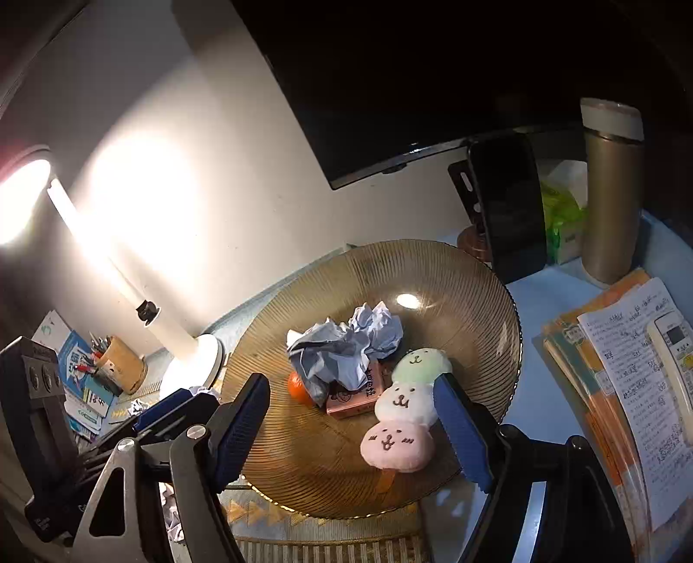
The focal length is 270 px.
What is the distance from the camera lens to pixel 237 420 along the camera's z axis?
8.0 cm

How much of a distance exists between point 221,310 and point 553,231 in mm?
517

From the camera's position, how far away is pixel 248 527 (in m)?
0.18

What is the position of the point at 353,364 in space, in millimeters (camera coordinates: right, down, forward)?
(3, 48, 222)

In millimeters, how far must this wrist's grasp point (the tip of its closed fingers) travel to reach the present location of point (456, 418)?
57

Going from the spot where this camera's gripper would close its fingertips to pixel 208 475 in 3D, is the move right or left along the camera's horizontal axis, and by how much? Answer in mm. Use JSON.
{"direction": "left", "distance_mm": 41}

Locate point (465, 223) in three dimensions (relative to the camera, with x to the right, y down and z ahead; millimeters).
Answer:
(176, -128, 365)

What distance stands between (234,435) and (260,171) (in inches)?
12.77

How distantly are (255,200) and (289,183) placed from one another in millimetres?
54

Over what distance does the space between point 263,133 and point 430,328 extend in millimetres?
304

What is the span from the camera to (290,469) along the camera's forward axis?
0.18 metres

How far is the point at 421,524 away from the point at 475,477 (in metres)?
0.14

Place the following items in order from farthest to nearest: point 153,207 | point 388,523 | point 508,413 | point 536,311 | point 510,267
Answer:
point 153,207
point 510,267
point 536,311
point 508,413
point 388,523

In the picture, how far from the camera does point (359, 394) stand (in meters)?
0.23

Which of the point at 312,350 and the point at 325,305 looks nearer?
the point at 312,350

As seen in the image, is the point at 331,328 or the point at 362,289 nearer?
the point at 331,328

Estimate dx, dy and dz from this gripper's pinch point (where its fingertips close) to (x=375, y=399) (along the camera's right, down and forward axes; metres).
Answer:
(0.021, 0.042, 0.090)

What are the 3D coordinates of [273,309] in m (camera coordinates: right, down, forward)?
(-0.089, 0.003, 0.304)

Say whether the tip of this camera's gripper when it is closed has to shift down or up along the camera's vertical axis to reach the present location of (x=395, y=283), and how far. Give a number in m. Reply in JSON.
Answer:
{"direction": "up", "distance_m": 0.064}

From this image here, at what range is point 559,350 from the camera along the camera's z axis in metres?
0.17

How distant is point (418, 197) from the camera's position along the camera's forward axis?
13.37 inches

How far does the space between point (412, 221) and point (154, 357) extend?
61.4 centimetres

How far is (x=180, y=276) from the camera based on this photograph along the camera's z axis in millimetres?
385

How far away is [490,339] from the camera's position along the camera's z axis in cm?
18.5

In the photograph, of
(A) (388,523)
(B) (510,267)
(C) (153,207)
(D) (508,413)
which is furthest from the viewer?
(C) (153,207)

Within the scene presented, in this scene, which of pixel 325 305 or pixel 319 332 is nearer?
pixel 319 332

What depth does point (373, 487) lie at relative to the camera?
15.5 centimetres
